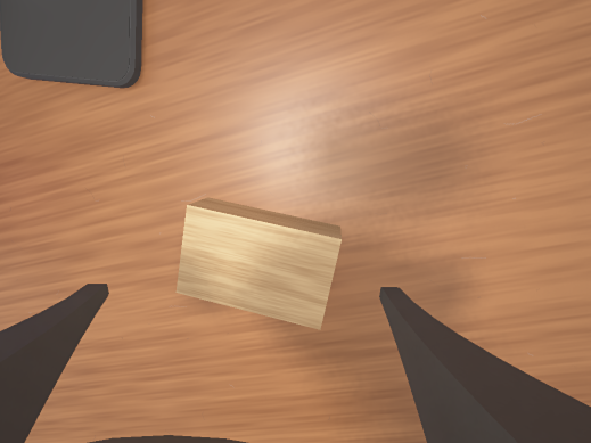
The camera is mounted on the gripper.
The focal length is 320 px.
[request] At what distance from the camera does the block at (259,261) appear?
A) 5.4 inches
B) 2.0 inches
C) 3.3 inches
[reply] A)
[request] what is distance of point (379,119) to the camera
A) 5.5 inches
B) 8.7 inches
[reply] A)
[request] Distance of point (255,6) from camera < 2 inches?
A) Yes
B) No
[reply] B)
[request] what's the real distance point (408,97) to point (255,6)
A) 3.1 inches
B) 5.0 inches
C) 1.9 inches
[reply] A)
